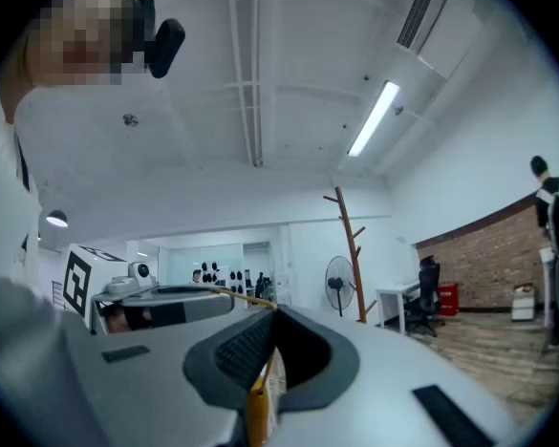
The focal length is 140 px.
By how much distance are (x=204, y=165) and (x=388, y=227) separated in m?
4.002

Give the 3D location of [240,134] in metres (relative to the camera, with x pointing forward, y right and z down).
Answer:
(2.193, -0.655, -1.518)

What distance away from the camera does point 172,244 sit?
12.297 ft

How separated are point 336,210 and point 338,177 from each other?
80.4 cm

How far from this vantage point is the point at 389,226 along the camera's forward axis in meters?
2.589

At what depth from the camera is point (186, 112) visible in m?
1.624

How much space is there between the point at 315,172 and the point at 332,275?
2021mm

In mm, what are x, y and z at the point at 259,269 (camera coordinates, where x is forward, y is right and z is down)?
(4867, -702, 1622)

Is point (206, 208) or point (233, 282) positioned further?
point (233, 282)

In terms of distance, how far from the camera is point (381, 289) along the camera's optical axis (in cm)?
203.0

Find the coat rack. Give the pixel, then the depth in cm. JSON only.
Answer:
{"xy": [355, 263], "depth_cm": 65.6}

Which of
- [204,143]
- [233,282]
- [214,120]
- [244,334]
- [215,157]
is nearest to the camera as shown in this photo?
[244,334]

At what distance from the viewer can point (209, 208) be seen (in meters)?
2.418

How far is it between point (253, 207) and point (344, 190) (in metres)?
1.829

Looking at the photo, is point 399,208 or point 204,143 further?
point 399,208

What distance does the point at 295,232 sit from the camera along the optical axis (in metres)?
2.416

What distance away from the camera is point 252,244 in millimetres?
4397

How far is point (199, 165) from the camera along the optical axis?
8.477 feet
